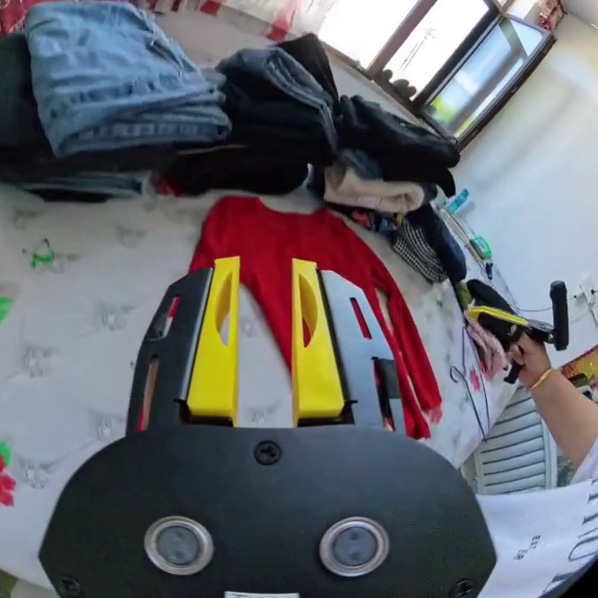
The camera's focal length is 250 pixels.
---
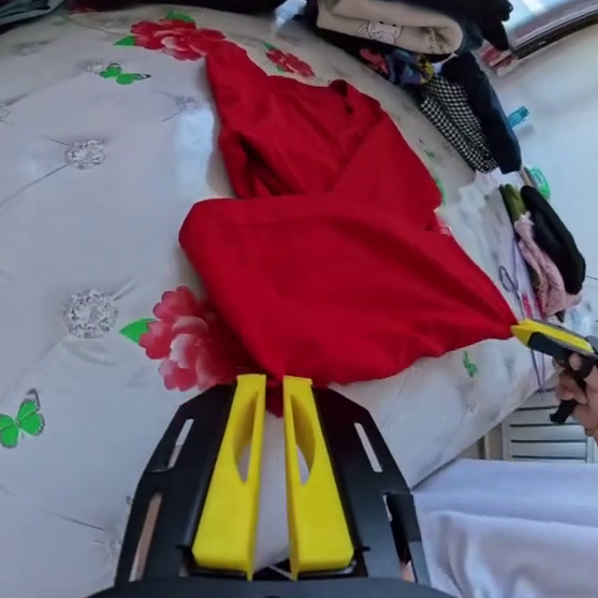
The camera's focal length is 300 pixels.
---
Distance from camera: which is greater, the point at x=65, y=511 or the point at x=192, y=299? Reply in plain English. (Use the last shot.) Looks like the point at x=192, y=299.
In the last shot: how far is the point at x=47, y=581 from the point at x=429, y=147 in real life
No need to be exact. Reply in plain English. Roughly 857 mm.
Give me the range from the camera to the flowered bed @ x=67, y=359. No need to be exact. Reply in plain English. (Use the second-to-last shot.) I'd say 229 mm.
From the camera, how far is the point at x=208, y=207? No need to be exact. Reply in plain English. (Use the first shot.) Somewhere near 489 mm.
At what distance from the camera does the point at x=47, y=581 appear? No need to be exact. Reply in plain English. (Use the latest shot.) Around 88 mm.
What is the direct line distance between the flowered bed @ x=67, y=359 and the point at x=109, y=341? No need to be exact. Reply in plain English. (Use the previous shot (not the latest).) I get 65 mm.
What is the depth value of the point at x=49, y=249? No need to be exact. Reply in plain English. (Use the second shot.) I'd say 177 mm.
